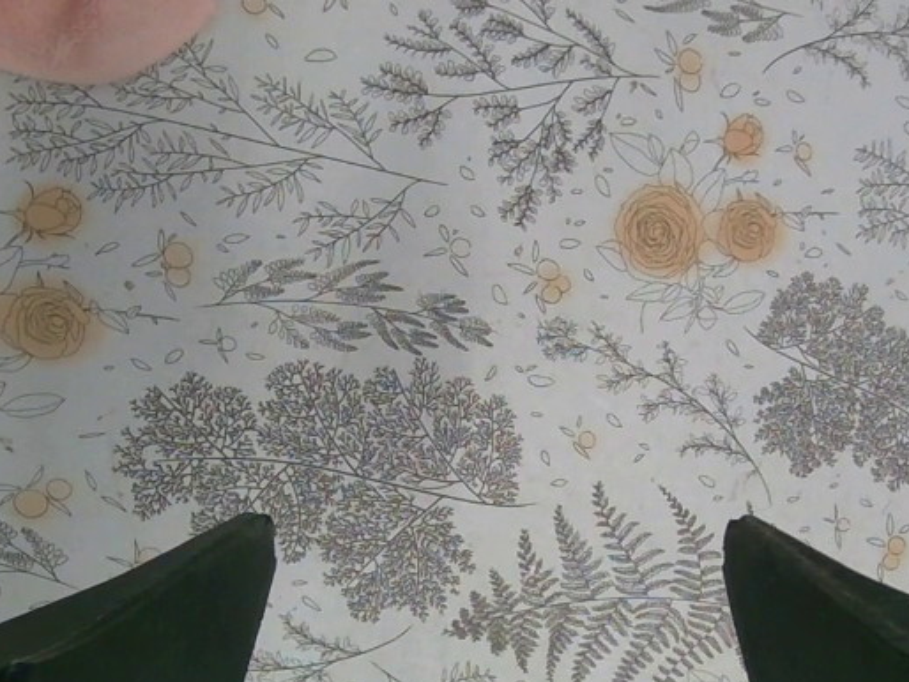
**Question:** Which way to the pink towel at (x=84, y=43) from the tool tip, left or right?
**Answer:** left

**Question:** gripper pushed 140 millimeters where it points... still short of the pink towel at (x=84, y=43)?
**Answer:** Yep

